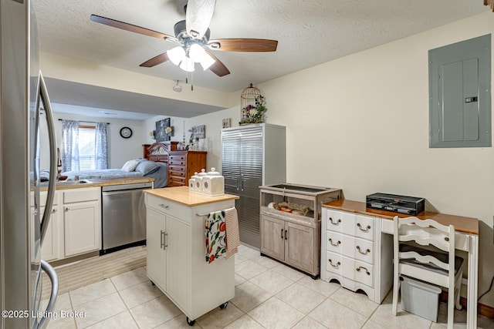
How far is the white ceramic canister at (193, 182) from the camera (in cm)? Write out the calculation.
Endpoints: (195, 172), (193, 192)
Actual size ≈ 18.9 cm
Size in pixels = √((195 - 193)² + (192 - 172)²) = 20 px
Focal length ≈ 230 px
Depth = focal length · actual size / size in pixels = 230 · 18.9 / 20 = 217.3 cm
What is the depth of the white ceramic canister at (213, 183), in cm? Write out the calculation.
Endpoints: (213, 167), (213, 195)
Actual size ≈ 24.2 cm
Size in pixels = 195 - 167 = 28 px
Depth = focal length · actual size / size in pixels = 230 · 24.2 / 28 = 198.8 cm
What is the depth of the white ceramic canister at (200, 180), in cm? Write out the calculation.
Endpoints: (203, 168), (197, 193)
Actual size ≈ 22.7 cm
Size in pixels = √((203 - 197)² + (193 - 168)²) = 26 px
Depth = focal length · actual size / size in pixels = 230 · 22.7 / 26 = 200.8 cm
